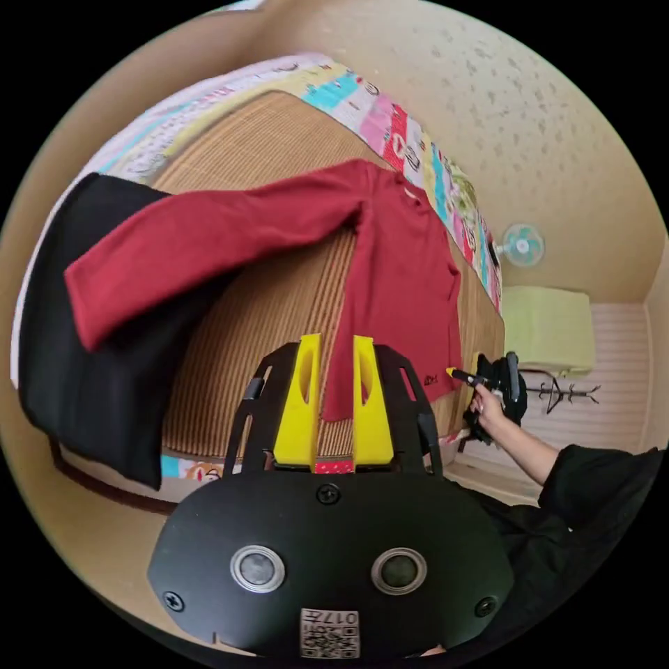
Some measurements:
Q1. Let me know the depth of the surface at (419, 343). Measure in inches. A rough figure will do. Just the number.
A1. 21

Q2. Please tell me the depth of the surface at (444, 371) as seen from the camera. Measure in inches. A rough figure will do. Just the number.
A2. 24

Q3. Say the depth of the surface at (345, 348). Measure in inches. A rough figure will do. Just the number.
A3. 15

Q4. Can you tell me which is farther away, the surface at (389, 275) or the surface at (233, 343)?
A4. surface at (389, 275)

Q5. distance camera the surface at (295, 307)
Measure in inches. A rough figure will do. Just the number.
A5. 13

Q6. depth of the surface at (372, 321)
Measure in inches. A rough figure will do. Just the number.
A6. 17

